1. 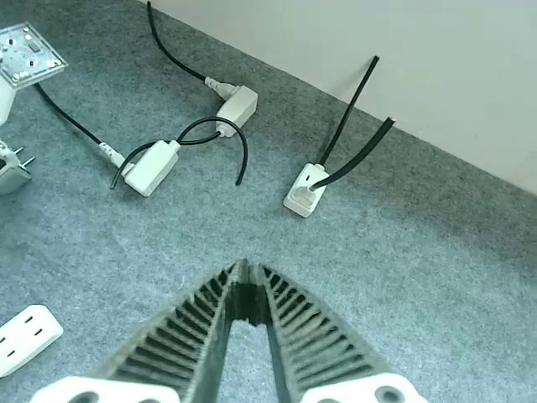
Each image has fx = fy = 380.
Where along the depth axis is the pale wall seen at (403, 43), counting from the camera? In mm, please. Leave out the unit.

348

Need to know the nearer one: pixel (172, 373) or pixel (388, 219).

pixel (172, 373)

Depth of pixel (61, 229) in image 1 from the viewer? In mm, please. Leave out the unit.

335

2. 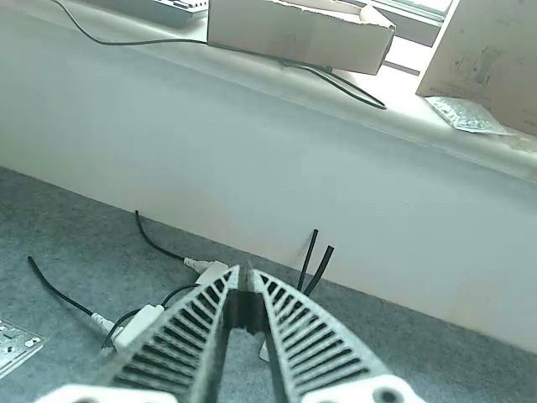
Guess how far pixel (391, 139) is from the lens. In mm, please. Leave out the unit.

408

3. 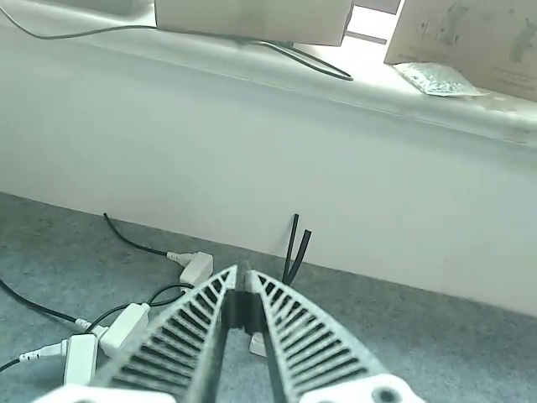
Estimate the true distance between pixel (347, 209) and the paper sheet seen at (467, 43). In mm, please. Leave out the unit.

215

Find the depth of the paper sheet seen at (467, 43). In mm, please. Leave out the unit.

378

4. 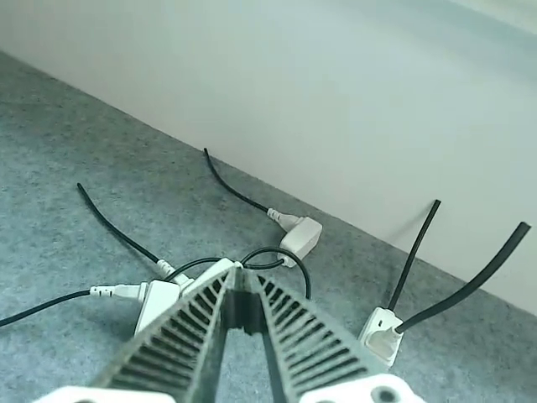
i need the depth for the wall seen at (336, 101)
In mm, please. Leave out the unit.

457

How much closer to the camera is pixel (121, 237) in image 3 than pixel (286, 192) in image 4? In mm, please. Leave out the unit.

77

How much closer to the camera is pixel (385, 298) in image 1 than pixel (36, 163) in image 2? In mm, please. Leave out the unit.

174

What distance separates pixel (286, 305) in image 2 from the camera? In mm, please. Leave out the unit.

111

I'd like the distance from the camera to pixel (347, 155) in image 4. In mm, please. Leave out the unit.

497

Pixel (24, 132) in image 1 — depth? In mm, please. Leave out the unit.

365

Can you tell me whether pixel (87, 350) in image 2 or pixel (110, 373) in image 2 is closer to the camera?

pixel (110, 373) in image 2

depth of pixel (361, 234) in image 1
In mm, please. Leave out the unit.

393

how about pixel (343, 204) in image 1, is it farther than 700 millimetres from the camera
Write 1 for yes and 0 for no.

0

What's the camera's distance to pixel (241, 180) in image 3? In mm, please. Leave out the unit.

464

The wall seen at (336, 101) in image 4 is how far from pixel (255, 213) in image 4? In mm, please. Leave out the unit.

187

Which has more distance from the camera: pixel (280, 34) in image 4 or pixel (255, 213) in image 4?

pixel (255, 213) in image 4

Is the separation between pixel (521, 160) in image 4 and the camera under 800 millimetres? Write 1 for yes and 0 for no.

1

